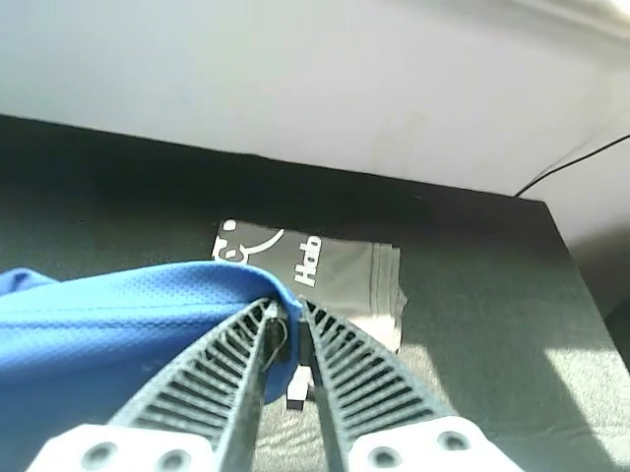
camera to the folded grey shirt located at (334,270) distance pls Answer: Roughly 41.6 centimeters.
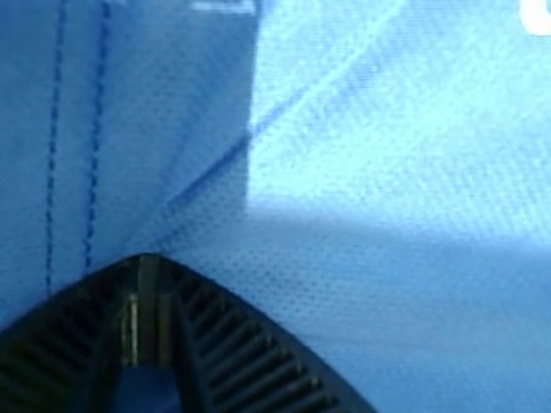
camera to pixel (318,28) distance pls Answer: Roughly 11.5 centimeters.
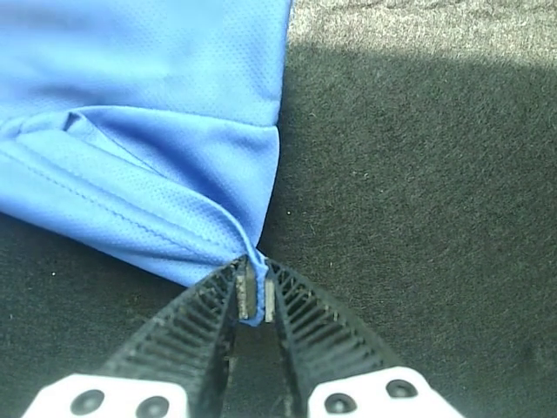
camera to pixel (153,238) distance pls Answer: Roughly 15.0 centimeters.
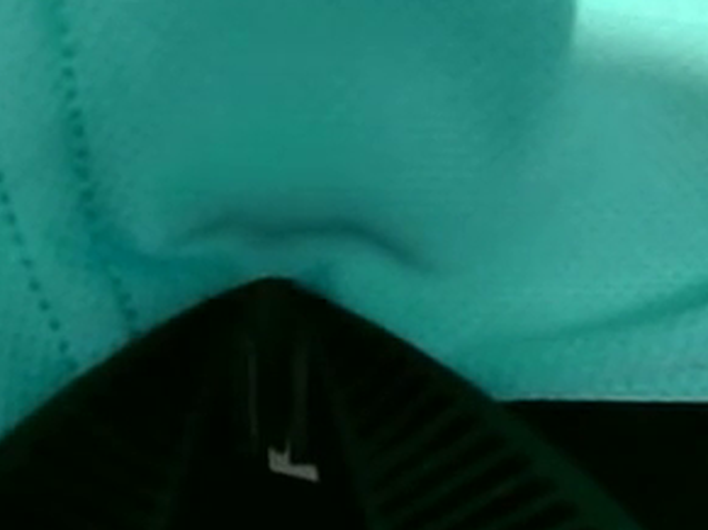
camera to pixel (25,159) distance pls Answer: Roughly 11.5 centimeters.
